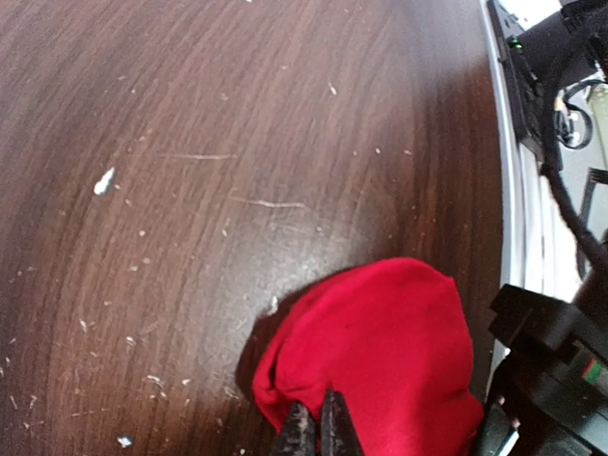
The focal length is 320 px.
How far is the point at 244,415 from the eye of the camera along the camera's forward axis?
0.286 ft

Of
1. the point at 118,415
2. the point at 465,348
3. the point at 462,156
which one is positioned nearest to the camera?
the point at 118,415

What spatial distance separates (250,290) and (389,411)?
66 mm

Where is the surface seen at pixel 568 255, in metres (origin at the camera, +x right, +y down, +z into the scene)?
(0.209, 0.020, 0.196)

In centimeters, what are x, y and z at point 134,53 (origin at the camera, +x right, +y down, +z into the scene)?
(-6.2, -6.4, 9.6)

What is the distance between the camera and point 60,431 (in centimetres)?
6.3

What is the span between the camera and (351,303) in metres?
0.104

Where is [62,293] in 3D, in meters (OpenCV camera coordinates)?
(-0.069, 0.018, 0.073)

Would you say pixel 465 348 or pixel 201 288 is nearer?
pixel 201 288

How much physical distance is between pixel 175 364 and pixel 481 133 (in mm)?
197

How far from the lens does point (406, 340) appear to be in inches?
4.39

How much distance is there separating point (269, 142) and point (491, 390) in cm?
13.6

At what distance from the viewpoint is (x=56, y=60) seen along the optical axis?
0.083 meters

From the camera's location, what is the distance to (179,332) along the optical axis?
8.6 centimetres

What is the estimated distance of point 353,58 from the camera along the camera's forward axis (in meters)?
0.139

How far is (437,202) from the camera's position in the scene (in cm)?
14.0

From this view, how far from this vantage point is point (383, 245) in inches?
4.79

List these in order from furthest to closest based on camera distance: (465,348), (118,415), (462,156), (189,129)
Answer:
1. (462,156)
2. (465,348)
3. (189,129)
4. (118,415)

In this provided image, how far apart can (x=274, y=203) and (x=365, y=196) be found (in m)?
0.038

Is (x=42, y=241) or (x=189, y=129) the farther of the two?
(x=189, y=129)

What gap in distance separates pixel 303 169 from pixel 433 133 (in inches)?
3.14

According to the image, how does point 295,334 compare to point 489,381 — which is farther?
point 489,381
